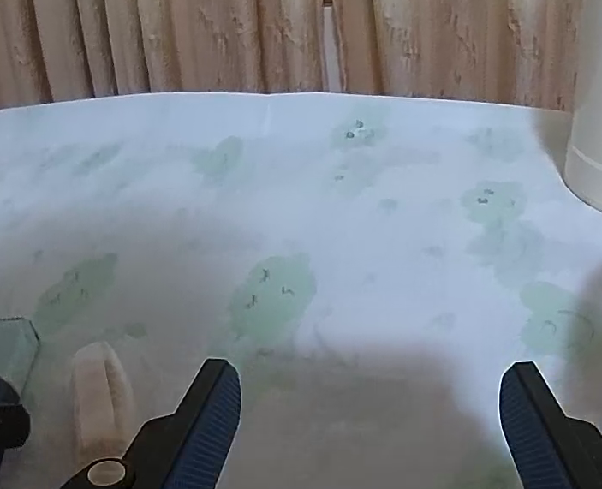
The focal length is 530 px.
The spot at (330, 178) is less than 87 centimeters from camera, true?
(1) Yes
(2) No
1

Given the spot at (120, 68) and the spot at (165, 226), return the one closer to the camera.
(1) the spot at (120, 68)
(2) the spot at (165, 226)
2

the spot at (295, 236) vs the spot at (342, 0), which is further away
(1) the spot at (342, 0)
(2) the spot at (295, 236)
1

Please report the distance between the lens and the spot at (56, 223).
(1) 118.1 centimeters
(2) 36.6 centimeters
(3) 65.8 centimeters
2

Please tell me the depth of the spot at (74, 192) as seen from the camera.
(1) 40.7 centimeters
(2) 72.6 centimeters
1

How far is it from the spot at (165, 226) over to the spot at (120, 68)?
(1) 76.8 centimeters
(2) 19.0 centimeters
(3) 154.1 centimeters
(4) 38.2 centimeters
1

